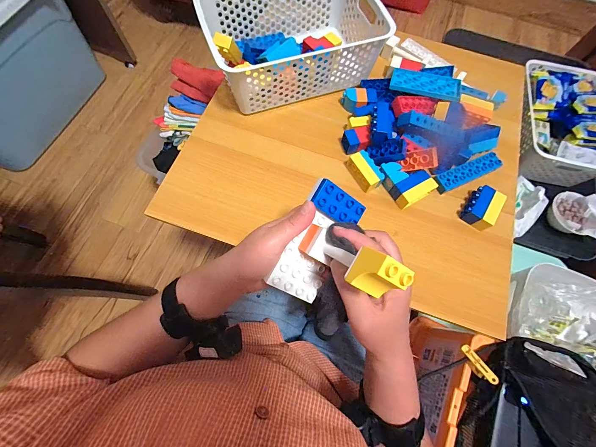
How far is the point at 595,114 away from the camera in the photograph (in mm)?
675

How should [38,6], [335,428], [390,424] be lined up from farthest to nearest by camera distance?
[38,6]
[390,424]
[335,428]

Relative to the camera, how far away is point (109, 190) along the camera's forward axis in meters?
1.00

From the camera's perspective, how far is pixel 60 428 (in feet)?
0.64

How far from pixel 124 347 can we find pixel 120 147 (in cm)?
101.4

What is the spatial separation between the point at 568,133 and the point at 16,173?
5.609 feet

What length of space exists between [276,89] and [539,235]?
76.1 centimetres

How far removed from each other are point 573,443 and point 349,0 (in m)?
0.82

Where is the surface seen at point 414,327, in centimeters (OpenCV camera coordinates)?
(25.7, 23.0, 60.0)

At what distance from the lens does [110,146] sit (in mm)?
1065

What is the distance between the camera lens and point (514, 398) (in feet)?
1.31

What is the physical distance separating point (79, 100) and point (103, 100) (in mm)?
93

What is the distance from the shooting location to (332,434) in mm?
249

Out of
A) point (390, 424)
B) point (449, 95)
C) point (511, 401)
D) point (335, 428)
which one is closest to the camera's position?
point (335, 428)

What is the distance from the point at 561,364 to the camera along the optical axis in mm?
461

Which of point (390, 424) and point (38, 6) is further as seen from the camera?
point (38, 6)

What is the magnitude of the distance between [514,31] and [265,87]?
1.83 metres

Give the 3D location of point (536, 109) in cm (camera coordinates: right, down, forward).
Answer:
(60.1, -28.6, 68.7)

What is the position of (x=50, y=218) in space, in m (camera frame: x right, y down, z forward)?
(-0.859, -0.018, 0.945)

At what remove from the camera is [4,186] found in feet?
3.19

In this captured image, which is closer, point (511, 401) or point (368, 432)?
point (368, 432)

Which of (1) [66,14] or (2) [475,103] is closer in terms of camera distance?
(2) [475,103]

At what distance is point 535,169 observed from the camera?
2.236ft
